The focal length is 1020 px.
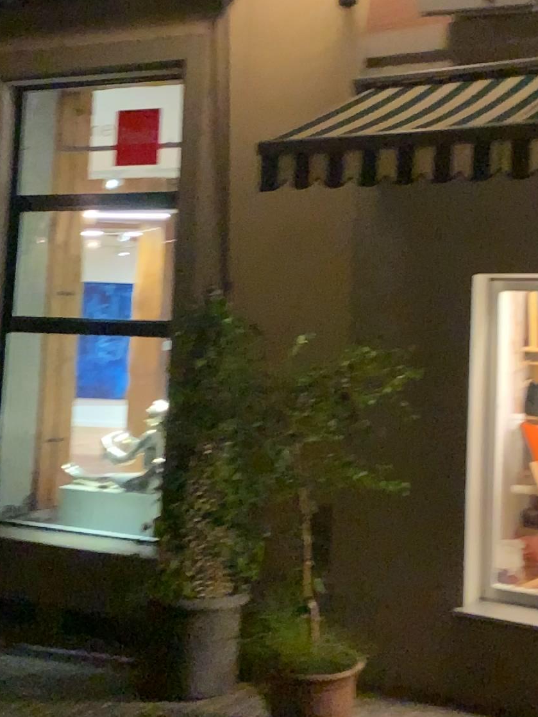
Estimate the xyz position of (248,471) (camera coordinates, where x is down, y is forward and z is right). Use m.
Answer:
(0.49, 4.58, -0.09)

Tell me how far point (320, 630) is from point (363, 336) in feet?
4.72

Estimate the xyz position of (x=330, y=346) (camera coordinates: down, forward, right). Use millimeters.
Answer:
(-56, 4719, 284)

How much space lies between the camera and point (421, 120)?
13.9ft

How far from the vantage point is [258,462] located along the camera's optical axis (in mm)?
4570

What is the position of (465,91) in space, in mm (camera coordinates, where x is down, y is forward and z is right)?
(-1225, 4578, 900)

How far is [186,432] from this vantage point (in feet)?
15.9

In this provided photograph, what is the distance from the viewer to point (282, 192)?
4.64m

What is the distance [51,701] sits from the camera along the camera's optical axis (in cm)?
518

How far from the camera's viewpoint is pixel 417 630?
16.6 ft

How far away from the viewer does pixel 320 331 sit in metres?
4.73

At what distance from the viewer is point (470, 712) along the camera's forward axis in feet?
16.6

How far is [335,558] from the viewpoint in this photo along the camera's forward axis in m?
5.08
